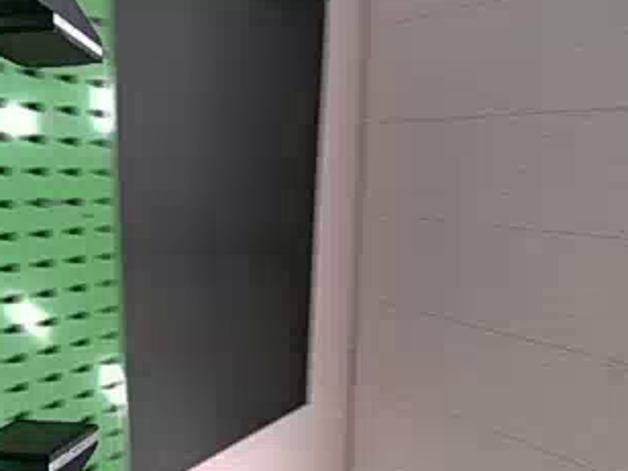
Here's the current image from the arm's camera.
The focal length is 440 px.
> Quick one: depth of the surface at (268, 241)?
116.6 centimeters
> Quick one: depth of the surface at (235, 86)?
102.3 centimeters
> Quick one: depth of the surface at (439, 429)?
136.9 centimeters
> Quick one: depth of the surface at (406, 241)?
138.6 centimeters
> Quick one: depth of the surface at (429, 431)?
139.6 centimeters
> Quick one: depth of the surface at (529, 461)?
119.1 centimeters
